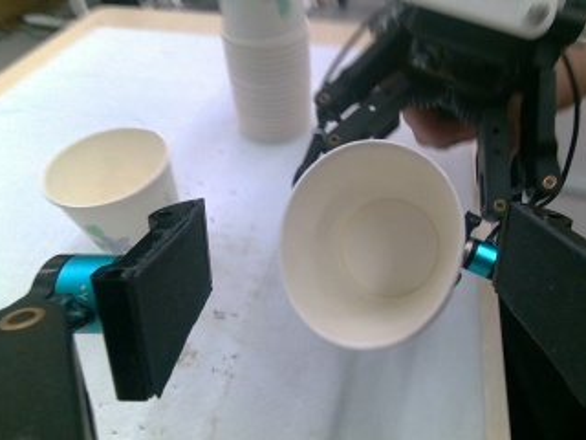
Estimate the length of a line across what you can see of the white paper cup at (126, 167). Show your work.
Physical span ~ 7.2 cm
Endpoints: (75, 221), (157, 135)
Span in the image = sqrt((157 - 75)**2 + (221 - 135)**2) = 119 px
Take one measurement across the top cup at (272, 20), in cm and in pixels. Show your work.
Physical span ~ 6.3 cm
Endpoints: (222, 20), (304, 20)
Span in the image = 304 - 222 = 82 px
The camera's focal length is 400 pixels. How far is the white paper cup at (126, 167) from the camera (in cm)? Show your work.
Depth = focal length * physical span / span in the image = 400 * 7.2 / 119 = 24.2 cm
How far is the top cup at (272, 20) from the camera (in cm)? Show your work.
Depth = focal length * physical span / span in the image = 400 * 6.3 / 82 = 30.7 cm
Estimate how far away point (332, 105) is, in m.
0.197
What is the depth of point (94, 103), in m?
0.422
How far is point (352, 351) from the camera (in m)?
0.239
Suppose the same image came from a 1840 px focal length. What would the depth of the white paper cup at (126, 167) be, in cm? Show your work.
Depth = focal length * physical span / span in the image = 1840 * 7.2 / 119 = 111.3 cm
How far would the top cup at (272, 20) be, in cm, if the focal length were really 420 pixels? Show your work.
Depth = focal length * physical span / span in the image = 420 * 6.3 / 82 = 32.3 cm
